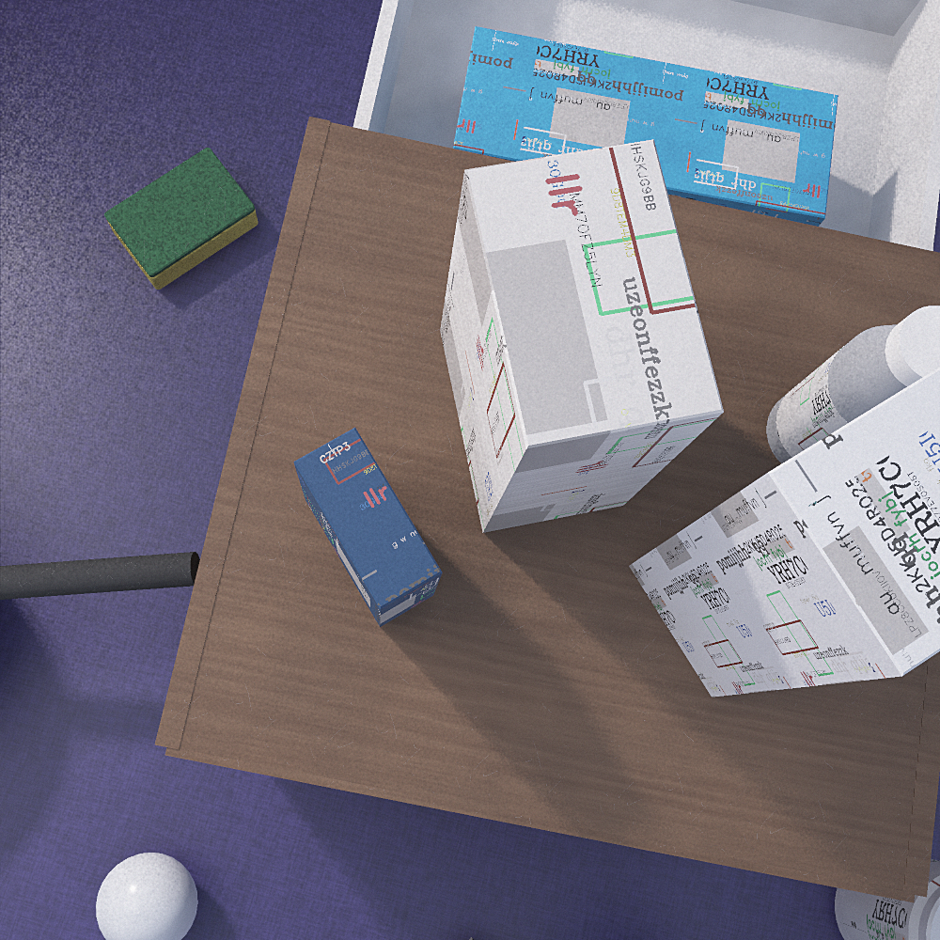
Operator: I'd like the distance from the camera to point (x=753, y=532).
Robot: It's 15.8 inches away.
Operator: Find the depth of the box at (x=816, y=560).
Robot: It's about 14.4 inches away.
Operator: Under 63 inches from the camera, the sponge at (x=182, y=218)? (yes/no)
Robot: Yes
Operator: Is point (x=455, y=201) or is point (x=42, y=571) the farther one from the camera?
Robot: Point (x=42, y=571) is the farther one.
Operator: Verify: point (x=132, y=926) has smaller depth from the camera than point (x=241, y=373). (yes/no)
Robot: Yes
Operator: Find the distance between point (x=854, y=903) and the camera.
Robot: Close to 33.4 inches.
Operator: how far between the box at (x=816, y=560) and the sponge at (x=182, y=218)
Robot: Best guess: 27.0 inches.
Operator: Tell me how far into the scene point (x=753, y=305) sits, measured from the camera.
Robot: 23.6 inches or so.
